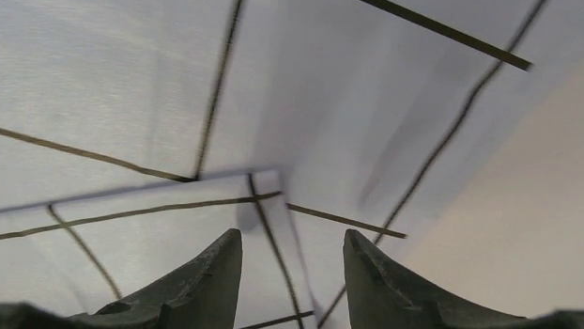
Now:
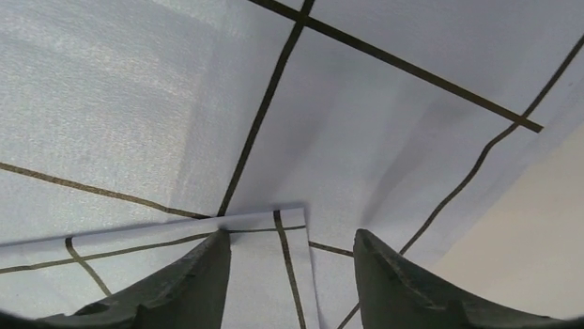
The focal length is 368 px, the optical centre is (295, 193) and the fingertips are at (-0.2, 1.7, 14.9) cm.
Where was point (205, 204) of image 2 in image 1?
[178, 163]
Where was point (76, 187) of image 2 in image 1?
[51, 147]
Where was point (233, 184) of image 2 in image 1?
[204, 141]
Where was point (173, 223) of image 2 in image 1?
[151, 187]
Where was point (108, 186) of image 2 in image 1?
[81, 145]
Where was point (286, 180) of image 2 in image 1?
[259, 137]
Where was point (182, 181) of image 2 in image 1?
[153, 139]
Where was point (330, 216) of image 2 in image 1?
[309, 177]
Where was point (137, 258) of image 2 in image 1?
[120, 224]
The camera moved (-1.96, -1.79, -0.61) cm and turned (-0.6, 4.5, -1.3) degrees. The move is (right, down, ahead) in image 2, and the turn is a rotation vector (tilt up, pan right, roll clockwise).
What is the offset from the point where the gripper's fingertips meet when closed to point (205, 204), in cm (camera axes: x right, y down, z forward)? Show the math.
Same point in image 1: (178, 163)
Lens distortion: small
Corrected for the turn = (178, 163) rotated by (0.6, -4.5, 1.3) degrees = (146, 155)
Shift in x = 146 - 205 = -59 px
Pixels from centre = 146 - 295 = -149 px
Depth = (focal length × move right - pixels from centre × move ahead) / shift = (368 × (-1.96) - (-149) × (-0.61)) / (-59) = (-721.28 - 90.89) / (-59) = -812.17 / (-59) = 13.8 cm
Right of the camera = (x - centre x) × depth / focal length = (205 - 295) × 13.8 / 368 = -3.4 cm
Down from the camera = (y - centre y) × depth / focal length = (204 - 193) × 13.8 / 368 = 0.4 cm
Offset = (right, down, depth) - fingertips = (-3.4, 0.4, 13.8) - (-0.2, 1.7, 14.9) = (-3.2, -1.3, -1.1) cm
Would the fingertips close on that exact spot? maybe
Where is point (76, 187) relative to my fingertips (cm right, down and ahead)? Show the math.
Same point in image 1: (51, 147)
Lens distortion: small
Corrected for the turn = (51, 147) rotated by (0.6, -4.5, 1.3) degrees = (8, 134)
Shift in x = 8 - 76 = -68 px
Pixels from centre = 8 - 295 = -287 px
Depth = (focal length × move right - pixels from centre × move ahead) / shift = (368 × (-1.96) - (-287) × (-0.61)) / (-68) = (-721.28 - 175.07) / (-68) = -896.35 / (-68) = 13.2 cm
Right of the camera = (x - centre x) × depth / focal length = (76 - 295) × 13.2 / 368 = -7.9 cm
Down from the camera = (y - centre y) × depth / focal length = (187 - 193) × 13.2 / 368 = -0.2 cm
Offset = (right, down, depth) - fingertips = (-7.9, -0.2, 13.2) - (-0.2, 1.7, 14.9) = (-7.7, -1.9, -1.7) cm
Would the fingertips close on that exact spot? no
